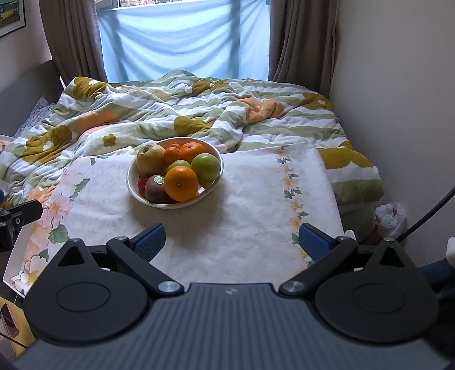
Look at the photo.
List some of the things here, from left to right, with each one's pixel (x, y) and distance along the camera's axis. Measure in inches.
- patterned duvet: [94, 119]; 34.3 in
- white bowl: [132, 176]; 15.8 in
- orange fruit: [171, 154]; 15.4 in
- orange fruit: [181, 183]; 13.0 in
- orange fruit: [188, 151]; 16.4 in
- green apple: [207, 167]; 14.4 in
- blue sheet: [219, 39]; 51.2 in
- brown curtain: [301, 42]; 45.3 in
- white plastic bag: [391, 217]; 25.0 in

